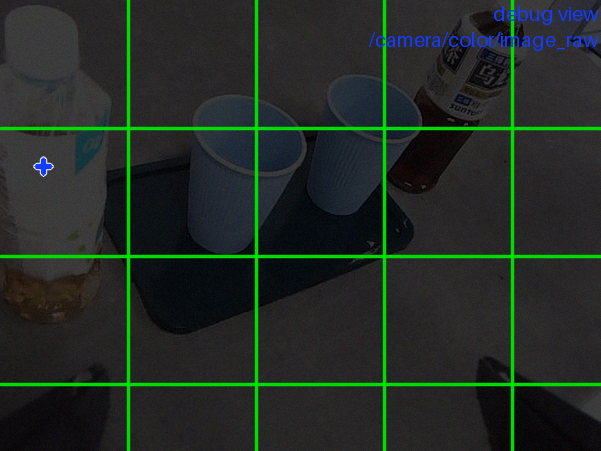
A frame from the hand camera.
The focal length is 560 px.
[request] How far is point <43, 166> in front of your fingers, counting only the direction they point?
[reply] around 0.166 metres
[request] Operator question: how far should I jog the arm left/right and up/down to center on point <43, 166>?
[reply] 0.123 metres left, 0.008 metres up
